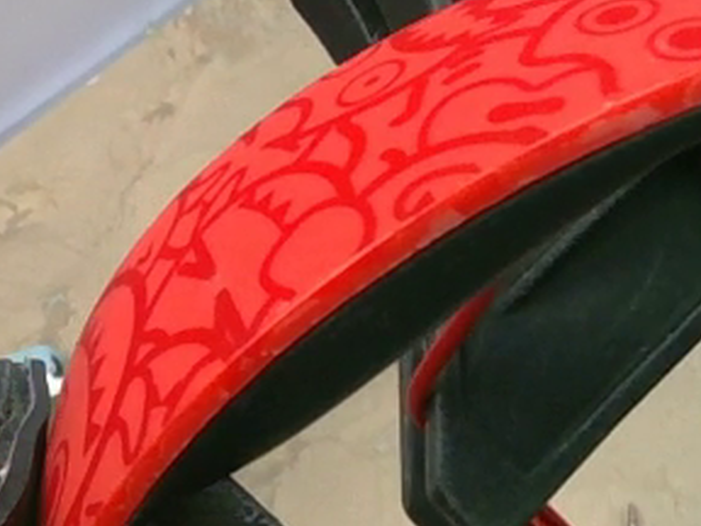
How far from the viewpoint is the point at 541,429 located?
166mm

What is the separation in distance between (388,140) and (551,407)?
0.097 metres

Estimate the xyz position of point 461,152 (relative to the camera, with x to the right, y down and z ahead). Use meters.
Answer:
(0.007, -0.008, 0.075)

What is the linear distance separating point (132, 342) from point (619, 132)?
0.134 ft

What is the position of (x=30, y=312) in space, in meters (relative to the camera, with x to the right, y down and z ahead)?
(-0.187, 0.030, 0.589)

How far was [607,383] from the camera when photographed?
170 mm

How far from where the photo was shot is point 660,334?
0.174 meters

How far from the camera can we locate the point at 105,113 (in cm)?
69.3

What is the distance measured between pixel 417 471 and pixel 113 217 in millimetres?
494

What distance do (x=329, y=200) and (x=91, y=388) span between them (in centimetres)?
2.8

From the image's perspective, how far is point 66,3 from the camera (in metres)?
0.703

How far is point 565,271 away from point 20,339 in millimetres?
462

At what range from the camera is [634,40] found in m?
0.076

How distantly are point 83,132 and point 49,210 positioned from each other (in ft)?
0.233

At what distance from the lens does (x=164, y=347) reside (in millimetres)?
83

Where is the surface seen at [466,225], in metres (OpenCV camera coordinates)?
(0.008, -0.003, 0.077)

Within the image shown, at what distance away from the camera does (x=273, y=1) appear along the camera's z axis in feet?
2.455

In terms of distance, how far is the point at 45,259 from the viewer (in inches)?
24.21
